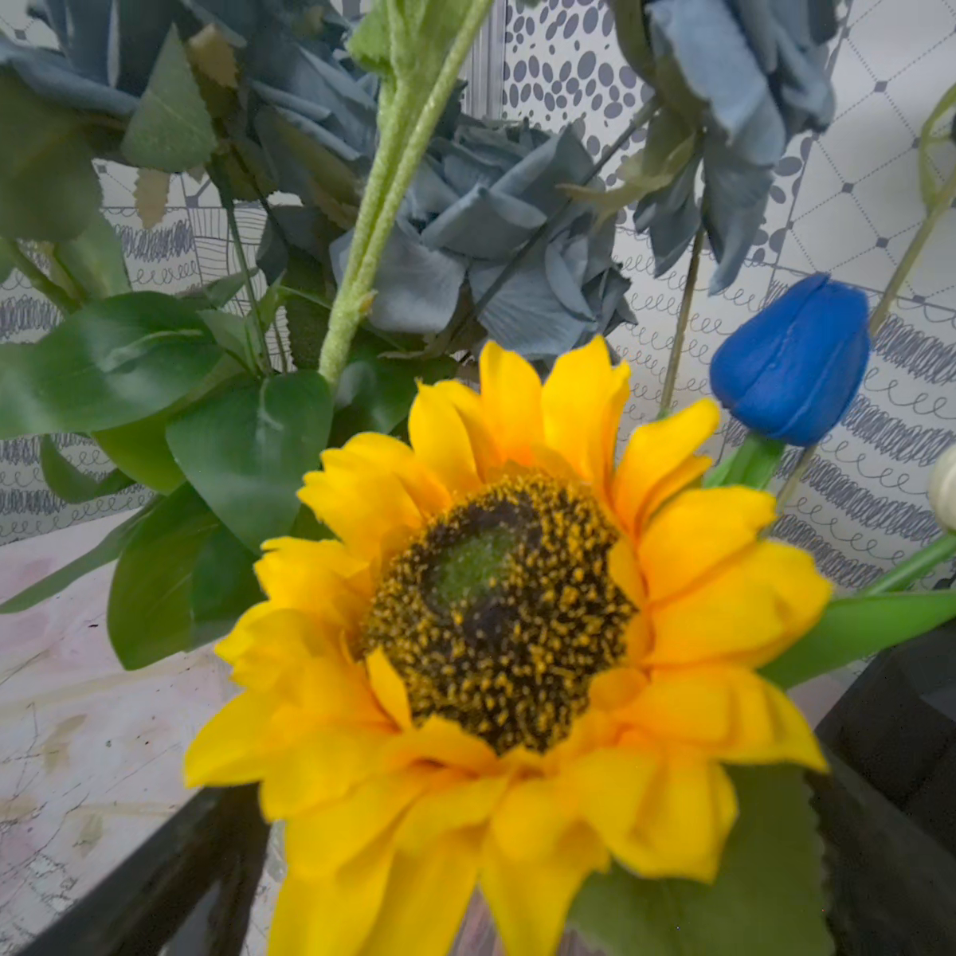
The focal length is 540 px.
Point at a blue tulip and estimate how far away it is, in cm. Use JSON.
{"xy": [793, 359], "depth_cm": 13.7}
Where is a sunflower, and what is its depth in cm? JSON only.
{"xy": [508, 630], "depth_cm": 7.8}
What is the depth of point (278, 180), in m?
0.19
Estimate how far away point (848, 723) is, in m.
0.25
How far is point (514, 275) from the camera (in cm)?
17.6
